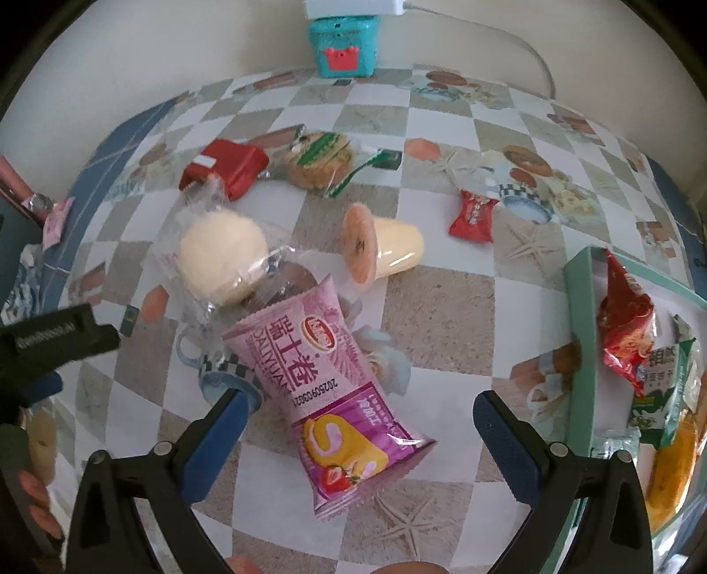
Which one is less deep in the scene, the red candy at (473,216) or the pink Swiss-roll packet at (327,388)? Answer in a sentence. Answer: Out of the red candy at (473,216) and the pink Swiss-roll packet at (327,388), closest to the camera is the pink Swiss-roll packet.
Please determine whether the spot at (244,463) is closer to the camera than the spot at (438,149). Reply YES or NO. Answer: YES
What's the range from the camera to the green-wrapped cookie at (318,158)? Answer in a sentence. Answer: The z-distance from the camera to the green-wrapped cookie at (318,158) is 16 cm.
Judge whether the red box at (226,170) lies more than 23 cm away from the camera. Reply YES or NO. Answer: NO
The pale green tray at (579,330) is less than 30 cm from camera, true? Reply YES or NO. Answer: YES
The red box at (226,170) to the spot at (588,310), how far? Answer in a sentence. Answer: Measured in 3D, the distance from the red box at (226,170) to the spot at (588,310) is 26 cm.
